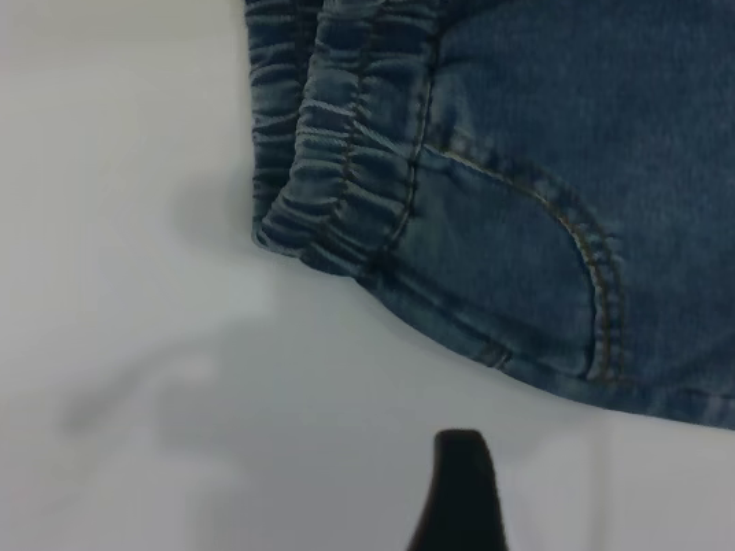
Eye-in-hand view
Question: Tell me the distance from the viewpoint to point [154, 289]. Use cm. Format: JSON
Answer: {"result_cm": 29.8}

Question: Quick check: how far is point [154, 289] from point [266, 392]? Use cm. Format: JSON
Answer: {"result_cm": 5.4}

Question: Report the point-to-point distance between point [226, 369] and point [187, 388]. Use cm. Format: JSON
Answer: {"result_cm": 1.5}

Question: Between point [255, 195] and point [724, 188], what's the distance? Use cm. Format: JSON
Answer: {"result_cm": 16.4}

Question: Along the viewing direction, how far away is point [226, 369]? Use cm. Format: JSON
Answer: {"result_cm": 30.0}

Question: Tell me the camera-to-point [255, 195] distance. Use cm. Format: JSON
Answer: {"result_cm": 28.8}

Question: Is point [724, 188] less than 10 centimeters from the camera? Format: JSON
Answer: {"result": false}

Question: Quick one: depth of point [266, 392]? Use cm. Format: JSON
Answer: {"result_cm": 30.1}

